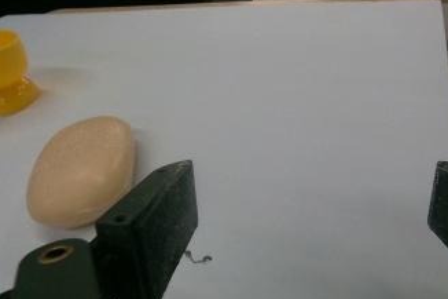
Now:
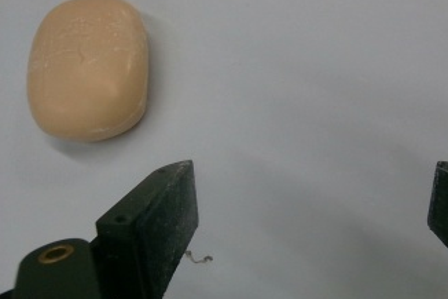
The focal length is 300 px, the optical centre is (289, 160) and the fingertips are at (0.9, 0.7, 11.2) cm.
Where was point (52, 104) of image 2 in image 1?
[47, 193]
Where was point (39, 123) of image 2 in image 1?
[32, 213]
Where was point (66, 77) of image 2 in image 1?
[62, 171]
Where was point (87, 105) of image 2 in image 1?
[77, 190]
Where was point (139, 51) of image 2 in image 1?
[126, 147]
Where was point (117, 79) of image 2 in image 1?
[105, 167]
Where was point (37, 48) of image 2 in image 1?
[42, 157]
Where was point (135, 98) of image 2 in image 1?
[120, 181]
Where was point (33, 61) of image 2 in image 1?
[37, 166]
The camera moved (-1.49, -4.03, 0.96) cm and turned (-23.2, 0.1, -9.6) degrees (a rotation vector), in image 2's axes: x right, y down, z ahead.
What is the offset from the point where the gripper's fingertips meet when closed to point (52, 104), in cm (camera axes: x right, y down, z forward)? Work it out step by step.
Match in image 1: (47, 193)
Lens distortion: small
Corrected for the turn = (47, 193) rotated by (23.2, -0.1, 9.6) degrees = (38, 24)
Shift in y = 24 - 104 = -80 px
Pixels from centre = 24 - 160 = -136 px
Depth = (focal length * move down - pixels from centre * move ahead) / shift = (300 * (-4.03) - (-136) * 0.96) / (-80) = (-1209 - (-130.56)) / (-80) = -1078.44 / (-80) = 13.5 cm
Right of the camera: about -10.8 cm
Down from the camera: about -2.6 cm
Offset = (right, down, depth) - fingertips = (-10.8, -2.6, 13.5) - (0.9, 0.7, 11.2) = (-11.7, -3.3, 2.3) cm
Would the fingertips close on that exact spot? no
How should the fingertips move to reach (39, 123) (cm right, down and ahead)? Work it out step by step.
Match in image 1: (32, 213)
Lens distortion: small
Corrected for the turn = (32, 213) rotated by (23.2, -0.1, 9.6) degrees = (26, 44)
Shift in y = 44 - 123 = -79 px
Pixels from centre = 44 - 160 = -116 px
Depth = (focal length * move down - pixels from centre * move ahead) / shift = (300 * (-4.03) - (-116) * 0.96) / (-79) = (-1209 - (-111.36)) / (-79) = -1097.64 / (-79) = 13.9 cm
Right of the camera = (x - centre x) * depth / focal length = (39 - 289) * 13.9 / 300 = -11.6 cm
Down from the camera = (y - centre y) * depth / focal length = (123 - 160) * 13.9 / 300 = -1.7 cm
Offset = (right, down, depth) - fingertips = (-11.6, -1.7, 13.9) - (0.9, 0.7, 11.2) = (-12.5, -2.4, 2.7) cm
Would the fingertips close on that exact spot? no
